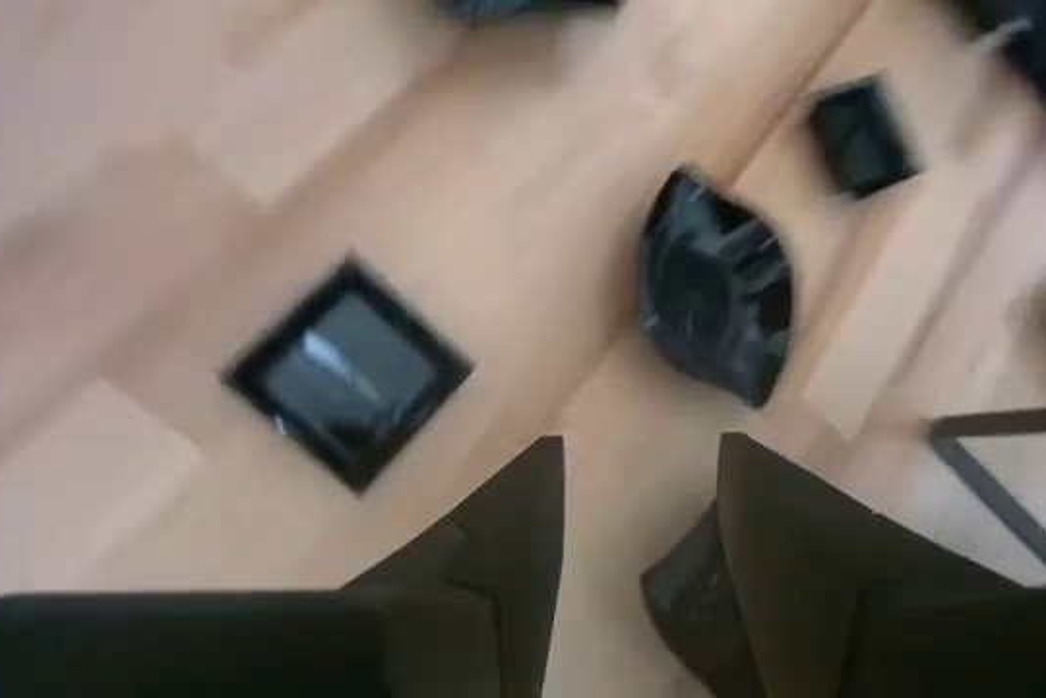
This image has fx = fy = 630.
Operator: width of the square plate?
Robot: That'd be about 6.2 centimetres.
